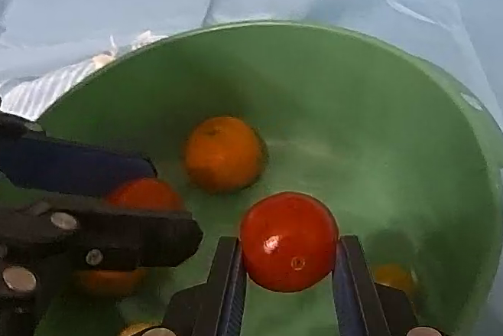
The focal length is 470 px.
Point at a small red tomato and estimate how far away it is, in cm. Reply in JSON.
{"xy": [289, 234], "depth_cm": 11.2}
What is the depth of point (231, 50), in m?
0.244
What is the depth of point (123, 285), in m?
0.200
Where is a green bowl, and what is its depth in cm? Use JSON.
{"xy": [365, 127], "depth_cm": 23.5}
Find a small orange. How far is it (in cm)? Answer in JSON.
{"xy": [225, 154], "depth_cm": 24.1}
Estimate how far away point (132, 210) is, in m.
0.127
